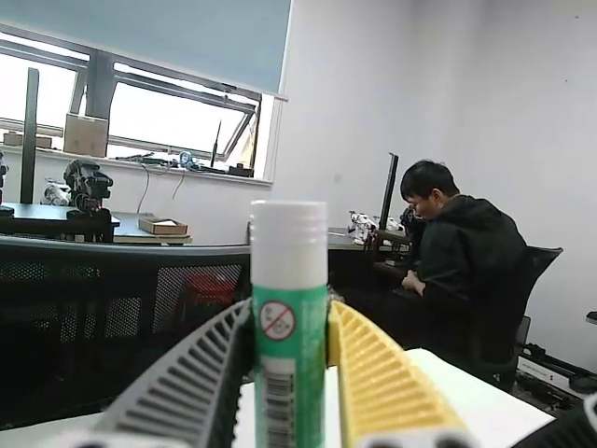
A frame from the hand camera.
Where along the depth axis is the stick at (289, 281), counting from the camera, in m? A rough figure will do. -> ~0.1 m
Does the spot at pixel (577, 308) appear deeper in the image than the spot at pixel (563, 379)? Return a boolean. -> True
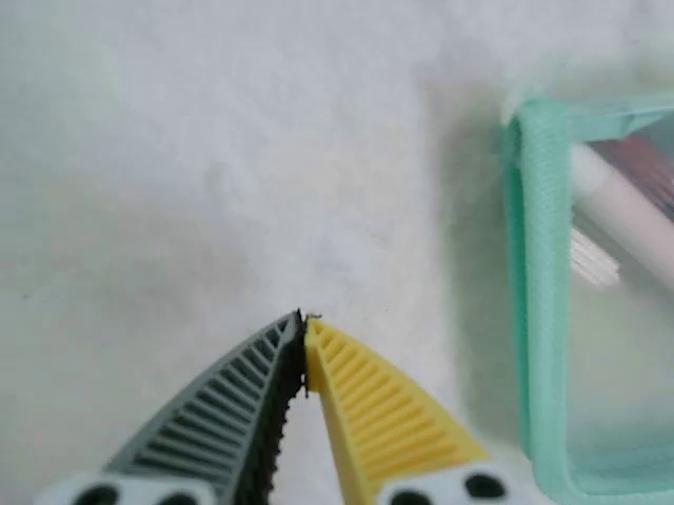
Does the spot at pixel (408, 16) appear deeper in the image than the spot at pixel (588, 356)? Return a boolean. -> False
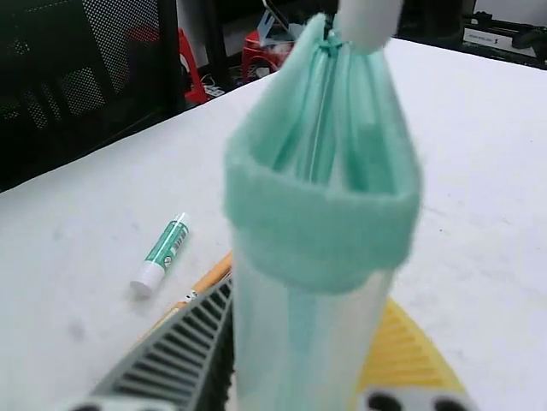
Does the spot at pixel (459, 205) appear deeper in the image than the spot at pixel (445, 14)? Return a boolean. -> False
